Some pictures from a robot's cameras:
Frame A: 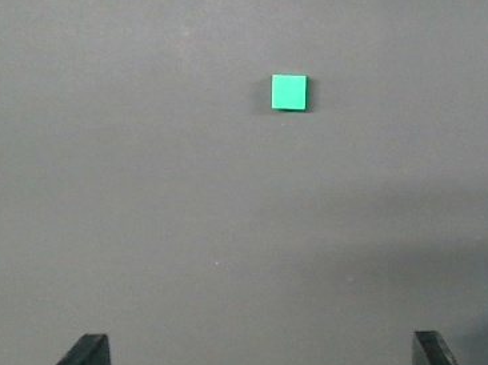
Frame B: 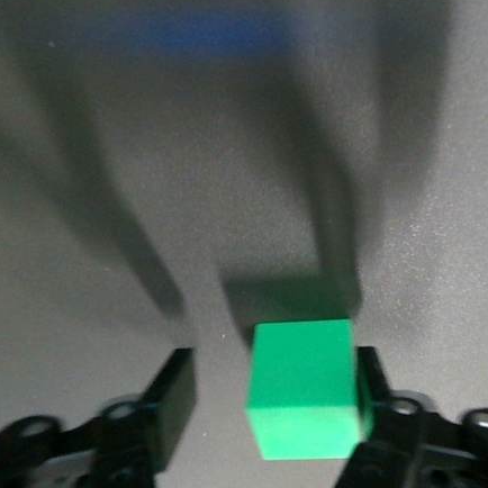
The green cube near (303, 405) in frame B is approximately 0.034 meters in width.
